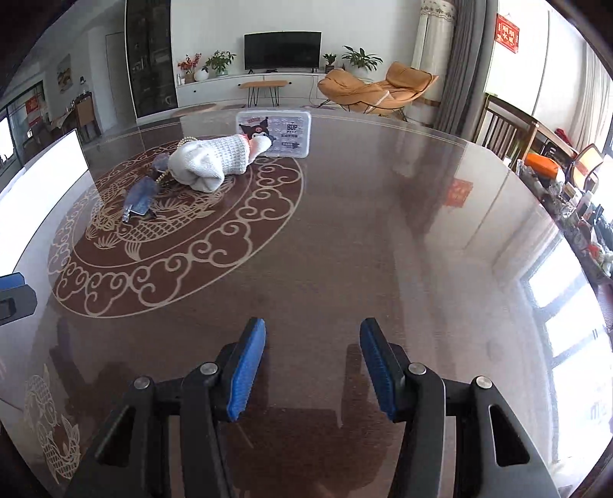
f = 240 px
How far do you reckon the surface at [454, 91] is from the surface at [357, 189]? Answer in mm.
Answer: approx. 2497 millimetres
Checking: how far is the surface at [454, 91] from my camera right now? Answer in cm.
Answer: approx. 155.1 centimetres
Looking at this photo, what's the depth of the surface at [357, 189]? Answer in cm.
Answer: approx. 25.9 centimetres
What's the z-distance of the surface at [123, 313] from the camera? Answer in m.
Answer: approx. 0.145 metres
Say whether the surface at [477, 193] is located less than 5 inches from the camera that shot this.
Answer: no
